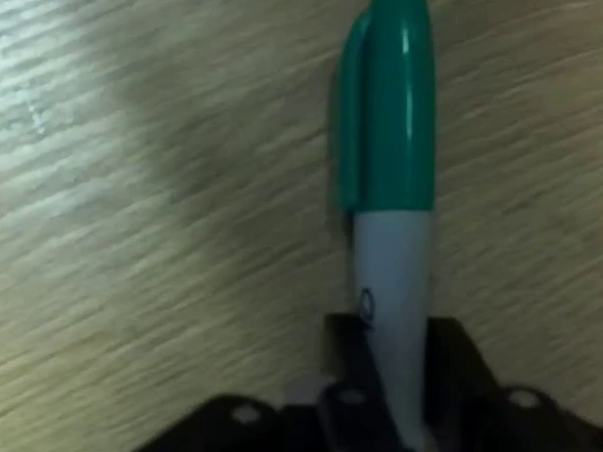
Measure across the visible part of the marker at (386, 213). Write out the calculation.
Physical span ~ 1.9 cm
Edges: (348, 213), (431, 214)
Span in the image = sqrt((431 - 348)**2 + (214 - 213)**2) = 83 px
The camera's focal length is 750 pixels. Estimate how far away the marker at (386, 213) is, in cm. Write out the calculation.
Depth = focal length * physical span / span in the image = 750 * 1.9 / 83 = 17.2 cm
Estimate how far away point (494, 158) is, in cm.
20.2
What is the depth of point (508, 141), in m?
0.20
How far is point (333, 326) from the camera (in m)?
0.16
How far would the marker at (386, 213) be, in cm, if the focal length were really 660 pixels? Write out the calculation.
Depth = focal length * physical span / span in the image = 660 * 1.9 / 83 = 15.1 cm
